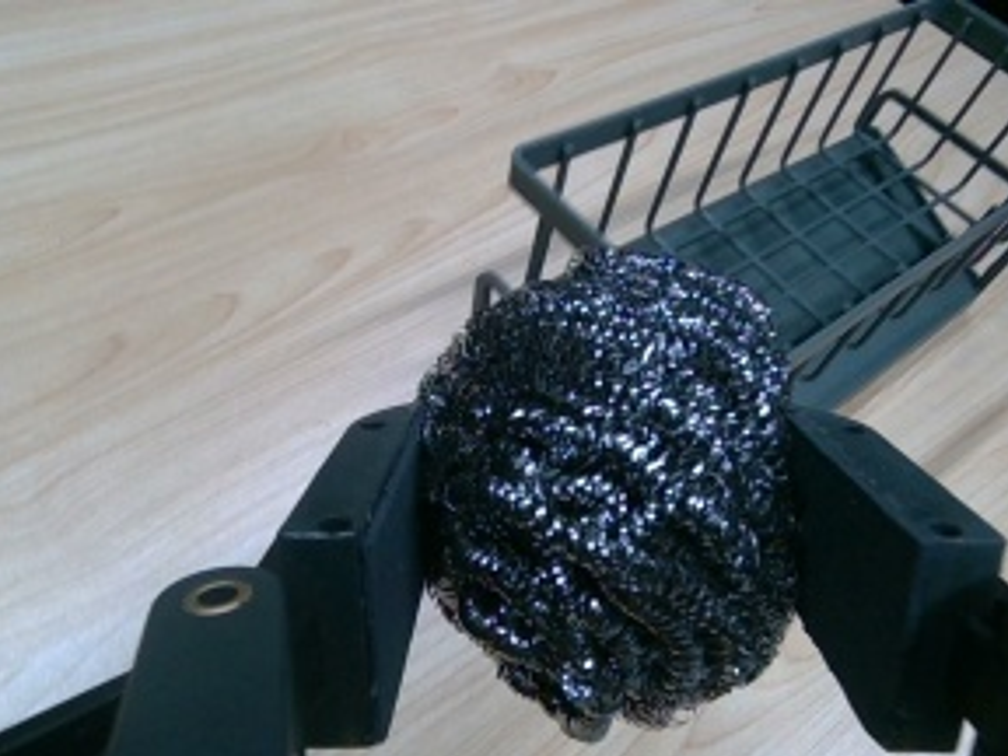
1. With the basket at (x=845, y=173) as the goal, is the required motion of the steel wool scouring ball to the left or to the right in the image?
1: right 2: left
1
2. If the robot picked up the steel wool scouring ball and carried it over to the basket at (x=845, y=173), would it move up or down in the image?
1: up 2: down
1
3. Thinking about the steel wool scouring ball, would the basket at (x=845, y=173) need to go farther away from the camera or closer to the camera to end up in the same spot?
1: closer 2: farther
1
